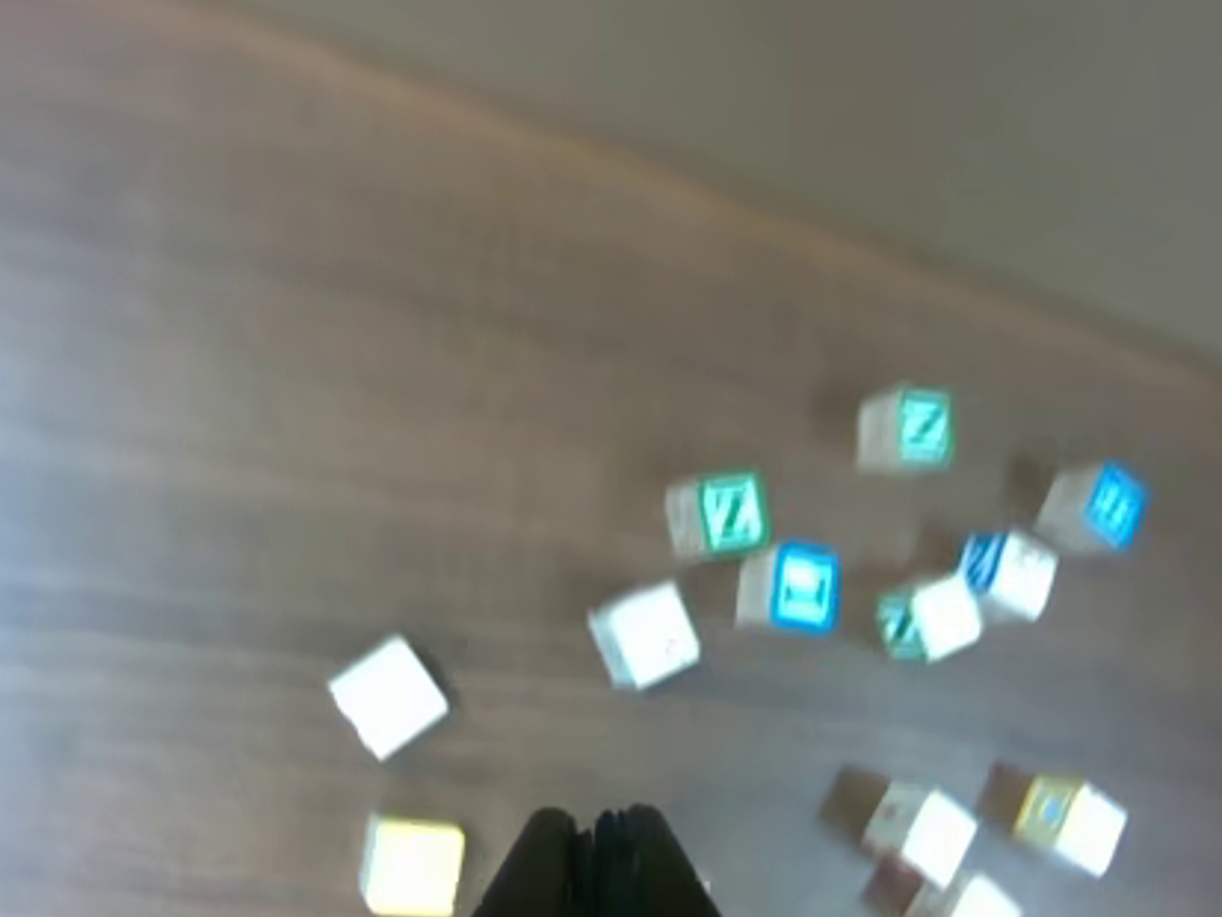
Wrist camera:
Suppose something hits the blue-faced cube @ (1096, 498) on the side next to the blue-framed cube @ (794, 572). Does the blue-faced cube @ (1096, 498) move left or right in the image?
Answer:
right
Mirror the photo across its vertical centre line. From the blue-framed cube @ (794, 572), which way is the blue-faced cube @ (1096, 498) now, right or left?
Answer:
left
